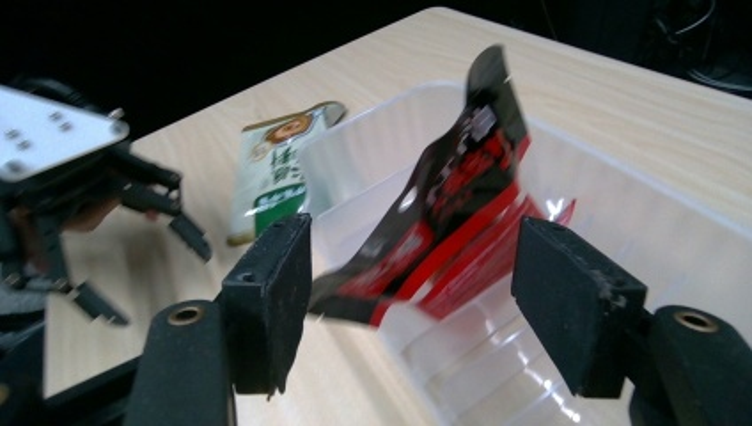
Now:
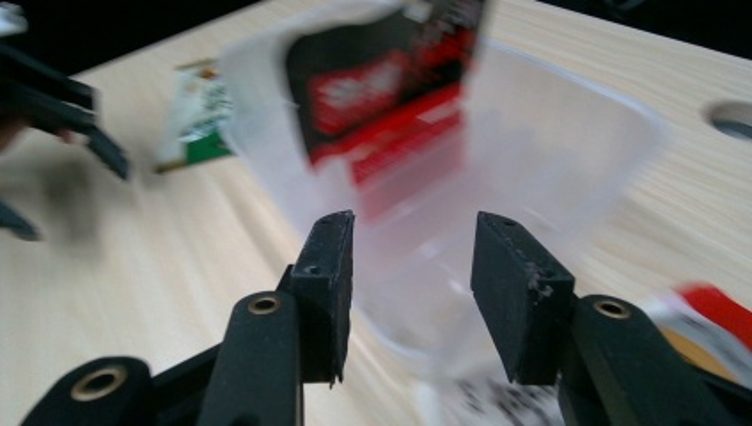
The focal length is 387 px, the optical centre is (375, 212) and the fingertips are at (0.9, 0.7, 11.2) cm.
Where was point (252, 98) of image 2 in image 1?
[329, 186]
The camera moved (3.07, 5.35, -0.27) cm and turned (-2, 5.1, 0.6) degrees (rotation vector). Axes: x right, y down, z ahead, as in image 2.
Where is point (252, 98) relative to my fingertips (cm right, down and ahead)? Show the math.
Same point in image 1: (329, 186)
Lens distortion: small
Without the rotation = (329, 186) rotated by (2, -5.1, -0.6) degrees = (293, 173)
Disparity in y = 173 - 98 = 75 px
Pixels from centre = 173 - 212 = -39 px
Depth = (focal length * move down - pixels from centre * move ahead) / disparity = (387 * 5.35 - (-39) * (-0.27)) / 75 = (2070.45 - 10.53) / 75 = 2059.92 / 75 = 27.5 cm
Right of the camera = (x - centre x) * depth / focal length = (252 - 375) * 27.5 / 387 = -8.7 cm
Down from the camera = (y - centre y) * depth / focal length = (98 - 212) * 27.5 / 387 = -8.1 cm
Offset = (right, down, depth) - fingertips = (-8.7, -8.1, 27.5) - (0.9, 0.7, 11.2) = (-9.6, -8.8, 16.3) cm
Between the fingers? no
